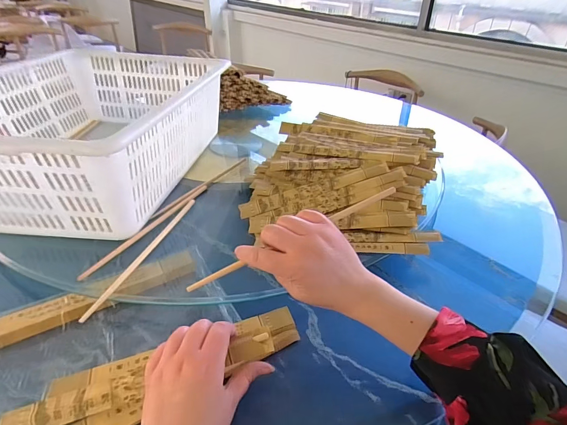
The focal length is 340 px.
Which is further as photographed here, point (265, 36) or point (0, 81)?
point (265, 36)

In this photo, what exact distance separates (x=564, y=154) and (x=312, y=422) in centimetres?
165.8

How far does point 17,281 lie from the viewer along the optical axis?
20.03 inches

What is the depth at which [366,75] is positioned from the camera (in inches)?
59.06

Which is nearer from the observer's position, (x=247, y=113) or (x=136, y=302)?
(x=136, y=302)

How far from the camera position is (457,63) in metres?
1.461

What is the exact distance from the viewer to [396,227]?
499 millimetres

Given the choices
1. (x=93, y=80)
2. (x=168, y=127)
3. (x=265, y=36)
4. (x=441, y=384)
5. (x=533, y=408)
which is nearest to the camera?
(x=533, y=408)

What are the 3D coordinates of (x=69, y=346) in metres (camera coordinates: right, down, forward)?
(-0.244, 0.154, 0.423)

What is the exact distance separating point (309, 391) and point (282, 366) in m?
0.041

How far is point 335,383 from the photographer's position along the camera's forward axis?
0.381 m

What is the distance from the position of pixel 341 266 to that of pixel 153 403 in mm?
212

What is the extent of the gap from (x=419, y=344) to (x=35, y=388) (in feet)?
1.315

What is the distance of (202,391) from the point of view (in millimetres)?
318

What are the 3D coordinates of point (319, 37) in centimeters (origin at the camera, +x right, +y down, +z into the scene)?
(20.6, -95.9, 185.5)

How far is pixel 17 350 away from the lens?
411mm

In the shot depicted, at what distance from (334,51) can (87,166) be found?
168.8 cm

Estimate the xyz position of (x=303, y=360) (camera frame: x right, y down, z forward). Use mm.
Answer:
(26, 175, 401)

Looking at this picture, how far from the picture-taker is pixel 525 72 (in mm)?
1244

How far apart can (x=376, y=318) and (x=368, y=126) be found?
475 millimetres

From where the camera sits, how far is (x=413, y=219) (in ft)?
1.631

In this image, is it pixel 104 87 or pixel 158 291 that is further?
pixel 104 87

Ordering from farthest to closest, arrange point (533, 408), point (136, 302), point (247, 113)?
point (247, 113)
point (136, 302)
point (533, 408)
